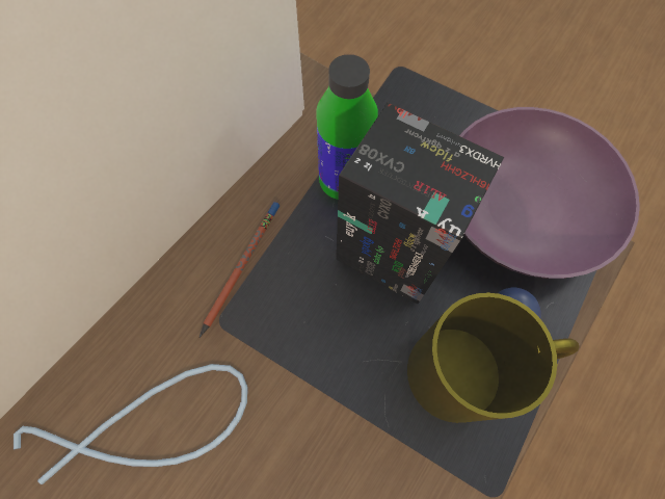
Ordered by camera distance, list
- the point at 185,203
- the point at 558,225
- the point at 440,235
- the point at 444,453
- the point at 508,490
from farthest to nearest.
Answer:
the point at 508,490 > the point at 558,225 > the point at 185,203 > the point at 444,453 > the point at 440,235

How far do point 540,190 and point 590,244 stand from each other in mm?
72

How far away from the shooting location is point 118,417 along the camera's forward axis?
1.312ft

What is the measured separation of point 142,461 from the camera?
388 millimetres

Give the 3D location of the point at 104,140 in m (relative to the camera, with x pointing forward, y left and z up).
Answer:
(0.310, 0.149, 0.071)

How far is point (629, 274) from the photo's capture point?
1.097 metres

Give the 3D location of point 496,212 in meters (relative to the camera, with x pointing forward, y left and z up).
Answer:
(0.471, -0.162, 0.037)

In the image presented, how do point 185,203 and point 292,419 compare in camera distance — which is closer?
point 292,419

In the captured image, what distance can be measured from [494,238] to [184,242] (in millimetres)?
300

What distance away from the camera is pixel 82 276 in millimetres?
377

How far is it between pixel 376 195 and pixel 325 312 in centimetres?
16.5

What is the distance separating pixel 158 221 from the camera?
1.369 ft

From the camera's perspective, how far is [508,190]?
480 millimetres

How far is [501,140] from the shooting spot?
48.6 centimetres

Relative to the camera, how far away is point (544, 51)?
4.392ft

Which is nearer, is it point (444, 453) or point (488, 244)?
point (444, 453)

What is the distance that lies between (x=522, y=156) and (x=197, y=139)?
1.057ft

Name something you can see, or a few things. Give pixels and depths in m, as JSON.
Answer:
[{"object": "pen", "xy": [239, 268], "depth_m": 0.446}, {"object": "bottle", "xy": [343, 117], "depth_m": 0.367}, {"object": "box", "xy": [408, 200], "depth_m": 0.301}]
